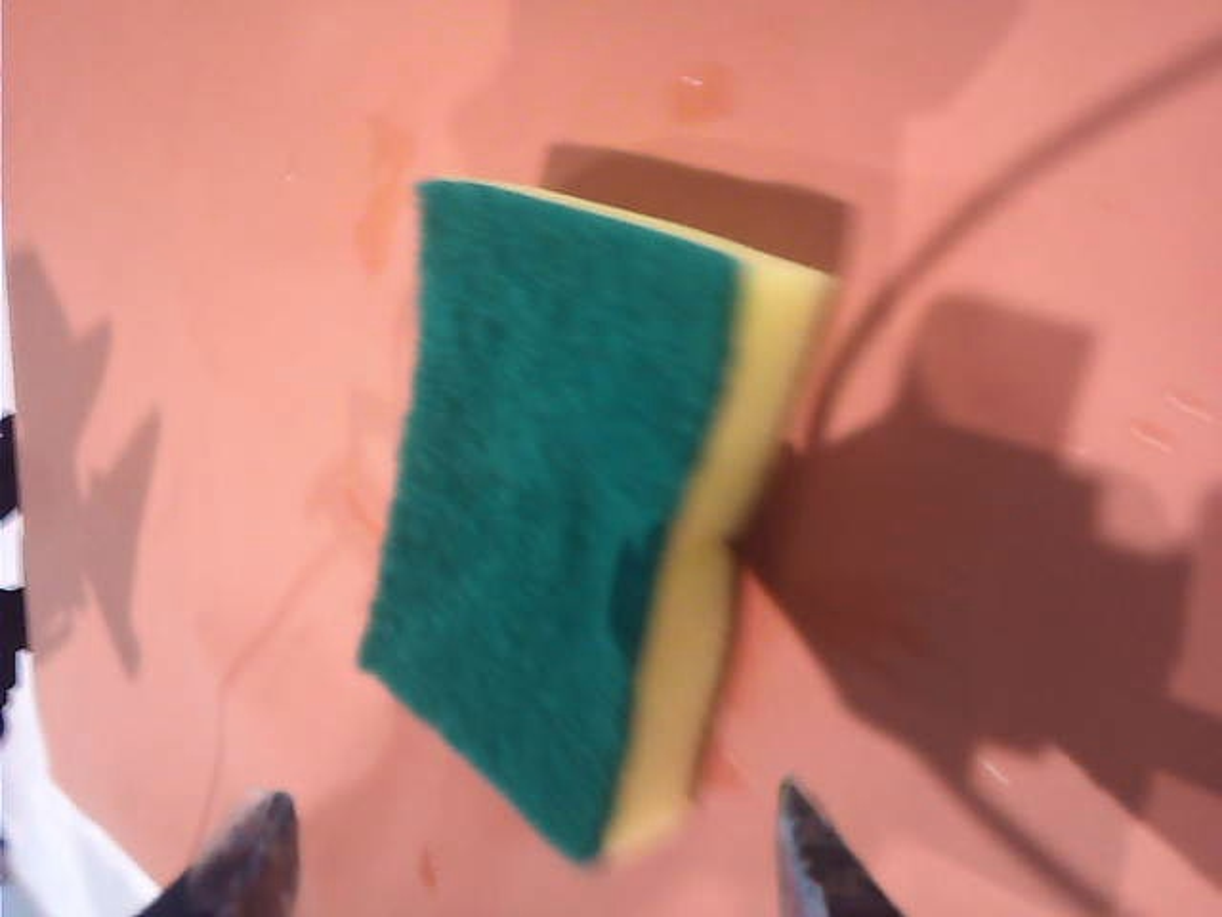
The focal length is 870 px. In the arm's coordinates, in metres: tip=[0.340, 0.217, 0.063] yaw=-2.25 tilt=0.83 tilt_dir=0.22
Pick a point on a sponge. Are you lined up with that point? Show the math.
Sponge: pixel (608, 362)
Spot straight below the gripper: (828, 663)
Gap right in the image ≈ -0.022 m
Gap up in the image ≈ 0.049 m
Image right, in the arm's axes = (cos(yaw), sin(yaw)) = (cos(-2.25), sin(-2.25)) = (-0.628, -0.778)
Image up, in the arm's axes = (-sin(yaw), cos(yaw)) = (0.778, -0.628)
Move = gap right · image right + gap up · image up = -0.022 · (-0.628, -0.778) + 0.049 · (0.778, -0.628) = (0.052, -0.014) m
New position = tip + move = (0.340, 0.217) + (0.052, -0.014) = (0.392, 0.203) m
Distance to move = √(0.052² + (-0.014)²) = 0.054 m
Lined up (within 0.02 m)? 0.054 ≥ 0.02, so no
